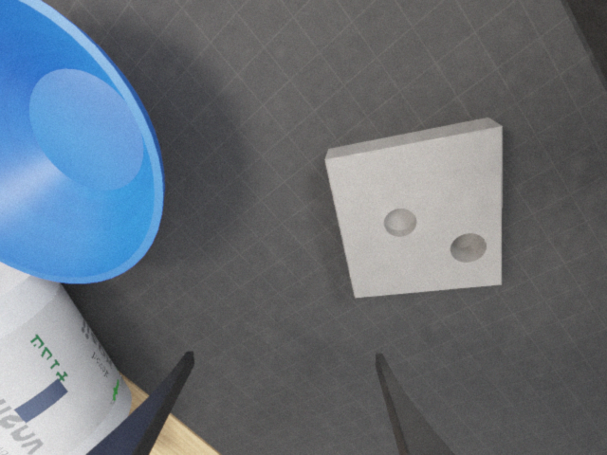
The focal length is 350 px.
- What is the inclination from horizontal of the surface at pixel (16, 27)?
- Around 54°.
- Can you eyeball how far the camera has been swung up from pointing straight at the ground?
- Around 29°.
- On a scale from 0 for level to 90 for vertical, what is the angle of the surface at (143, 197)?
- Around 52°.
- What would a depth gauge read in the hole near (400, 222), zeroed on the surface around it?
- Around 0.005 metres.
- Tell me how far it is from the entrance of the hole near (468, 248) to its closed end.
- Around 0.011 metres.
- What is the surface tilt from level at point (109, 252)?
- Around 59°.
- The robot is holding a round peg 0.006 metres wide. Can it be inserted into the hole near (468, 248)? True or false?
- True.
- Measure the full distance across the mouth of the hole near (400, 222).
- Around 0.012 metres.
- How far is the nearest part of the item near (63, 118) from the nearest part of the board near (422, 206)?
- Around 0.053 metres.
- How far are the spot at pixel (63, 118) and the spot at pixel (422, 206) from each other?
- Around 0.142 metres.
